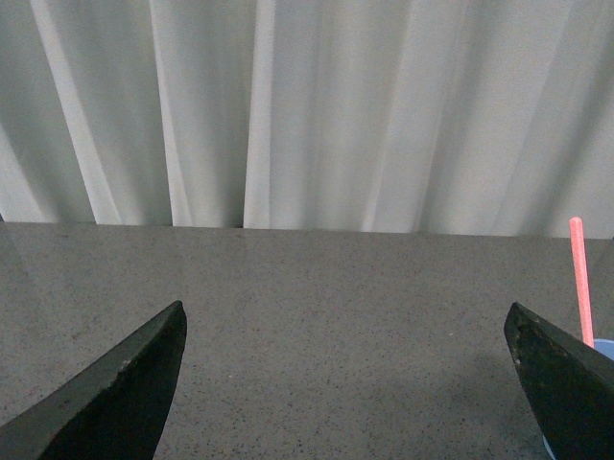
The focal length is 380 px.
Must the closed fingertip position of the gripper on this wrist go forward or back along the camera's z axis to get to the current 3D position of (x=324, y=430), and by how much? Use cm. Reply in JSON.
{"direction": "forward", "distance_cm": 25.3}

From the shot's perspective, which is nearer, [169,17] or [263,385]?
[263,385]

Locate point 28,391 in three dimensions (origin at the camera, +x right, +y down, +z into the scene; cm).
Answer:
(-28.0, 15.7, 38.2)

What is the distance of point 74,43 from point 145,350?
0.569 metres

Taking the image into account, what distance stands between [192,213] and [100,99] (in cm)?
21.8

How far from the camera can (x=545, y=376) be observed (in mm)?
84

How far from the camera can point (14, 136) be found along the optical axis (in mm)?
583

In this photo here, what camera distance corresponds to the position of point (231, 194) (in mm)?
655

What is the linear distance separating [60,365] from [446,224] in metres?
0.605

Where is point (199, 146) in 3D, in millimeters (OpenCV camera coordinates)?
(-163, -136, 579)

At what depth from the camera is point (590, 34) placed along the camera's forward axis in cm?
50.0

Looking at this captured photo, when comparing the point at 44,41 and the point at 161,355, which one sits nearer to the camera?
the point at 161,355

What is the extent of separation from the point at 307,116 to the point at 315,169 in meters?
0.090

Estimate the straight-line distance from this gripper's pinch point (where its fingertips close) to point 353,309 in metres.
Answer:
0.413

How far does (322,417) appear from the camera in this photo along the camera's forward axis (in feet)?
1.203

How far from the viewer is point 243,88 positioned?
1.875 feet

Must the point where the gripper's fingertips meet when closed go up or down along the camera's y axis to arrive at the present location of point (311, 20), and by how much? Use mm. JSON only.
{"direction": "up", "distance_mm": 298}

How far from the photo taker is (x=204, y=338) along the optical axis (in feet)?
1.481

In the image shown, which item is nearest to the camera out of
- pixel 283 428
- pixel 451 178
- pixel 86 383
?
pixel 86 383

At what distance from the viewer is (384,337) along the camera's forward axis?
46.1 cm

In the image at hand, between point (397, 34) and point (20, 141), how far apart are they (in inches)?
23.12

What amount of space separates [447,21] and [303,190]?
0.307m

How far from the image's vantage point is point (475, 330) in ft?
1.561

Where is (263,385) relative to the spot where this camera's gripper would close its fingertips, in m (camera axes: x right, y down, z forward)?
(-0.054, 0.135, 0.295)

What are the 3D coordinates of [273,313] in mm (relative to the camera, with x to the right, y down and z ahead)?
(-42, 101, 493)

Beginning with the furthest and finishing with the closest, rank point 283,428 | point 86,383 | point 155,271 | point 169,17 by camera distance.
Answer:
point 155,271 → point 169,17 → point 283,428 → point 86,383

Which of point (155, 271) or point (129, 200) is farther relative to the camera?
point (129, 200)
